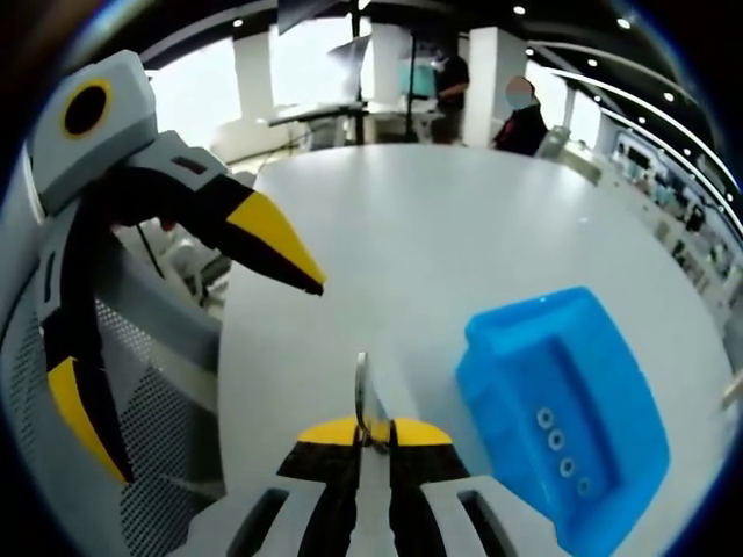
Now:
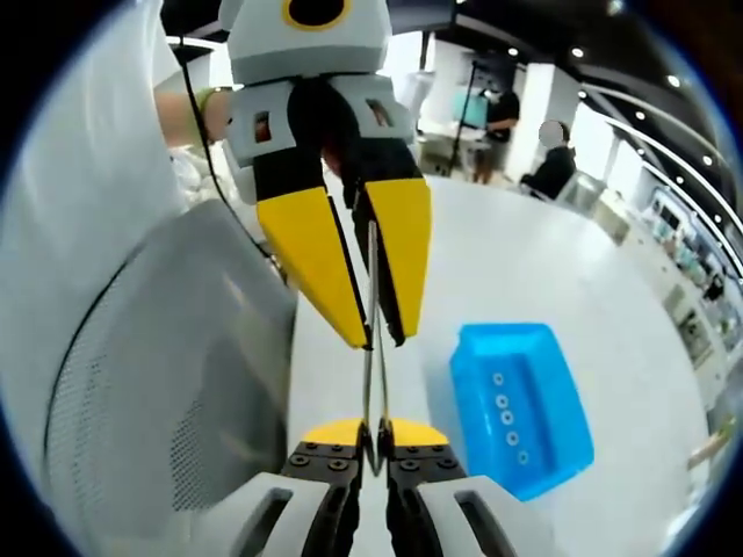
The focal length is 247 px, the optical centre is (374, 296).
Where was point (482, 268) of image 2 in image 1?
[469, 229]
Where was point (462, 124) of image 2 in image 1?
[411, 97]
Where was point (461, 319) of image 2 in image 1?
[458, 303]
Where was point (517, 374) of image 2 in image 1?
[555, 367]
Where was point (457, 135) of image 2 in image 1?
[408, 109]
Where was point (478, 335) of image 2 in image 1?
[497, 327]
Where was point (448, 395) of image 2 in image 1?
[464, 431]
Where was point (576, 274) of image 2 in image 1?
[575, 221]
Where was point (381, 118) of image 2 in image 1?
moved
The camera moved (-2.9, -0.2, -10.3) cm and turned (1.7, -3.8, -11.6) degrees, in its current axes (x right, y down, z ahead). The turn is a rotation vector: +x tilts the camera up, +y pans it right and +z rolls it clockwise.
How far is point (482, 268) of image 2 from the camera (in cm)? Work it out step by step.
In image 1: (469, 229)
Lens distortion: too large to triangulate
Depth by eye ≈ 37.4 cm
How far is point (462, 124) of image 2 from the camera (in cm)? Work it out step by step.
In image 1: (411, 97)
Lens distortion: too large to triangulate
Depth by eye ≈ 136.5 cm
